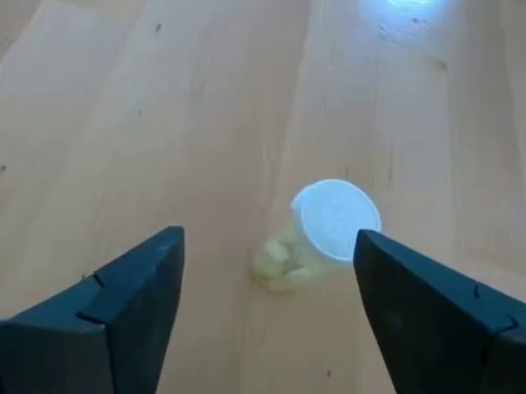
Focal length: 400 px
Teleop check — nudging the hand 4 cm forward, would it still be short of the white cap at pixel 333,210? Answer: No
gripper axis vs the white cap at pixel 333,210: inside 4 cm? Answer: Yes
